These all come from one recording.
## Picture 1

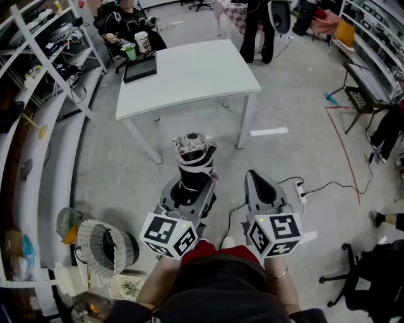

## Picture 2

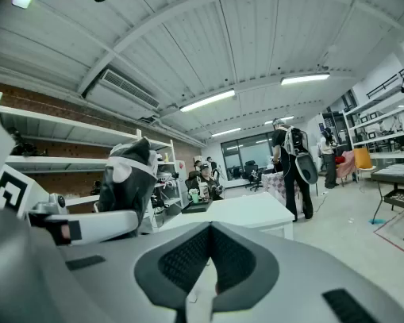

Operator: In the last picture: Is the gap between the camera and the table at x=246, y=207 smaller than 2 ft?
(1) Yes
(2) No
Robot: (2) No
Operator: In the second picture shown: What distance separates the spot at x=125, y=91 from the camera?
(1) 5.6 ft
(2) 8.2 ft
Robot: (1) 5.6 ft
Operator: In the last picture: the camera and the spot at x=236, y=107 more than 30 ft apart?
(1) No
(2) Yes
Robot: (1) No
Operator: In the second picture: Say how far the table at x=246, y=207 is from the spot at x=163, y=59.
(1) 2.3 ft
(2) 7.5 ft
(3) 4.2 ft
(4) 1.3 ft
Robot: (2) 7.5 ft
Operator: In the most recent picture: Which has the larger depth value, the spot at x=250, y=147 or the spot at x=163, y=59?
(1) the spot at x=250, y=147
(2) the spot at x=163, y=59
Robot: (1) the spot at x=250, y=147
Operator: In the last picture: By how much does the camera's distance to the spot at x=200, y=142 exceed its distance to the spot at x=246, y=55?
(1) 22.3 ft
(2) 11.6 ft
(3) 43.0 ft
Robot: (2) 11.6 ft
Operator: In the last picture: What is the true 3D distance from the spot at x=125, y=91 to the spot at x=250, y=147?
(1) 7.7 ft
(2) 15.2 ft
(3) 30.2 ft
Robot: (2) 15.2 ft
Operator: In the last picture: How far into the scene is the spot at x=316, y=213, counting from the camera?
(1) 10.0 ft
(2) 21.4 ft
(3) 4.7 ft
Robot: (3) 4.7 ft
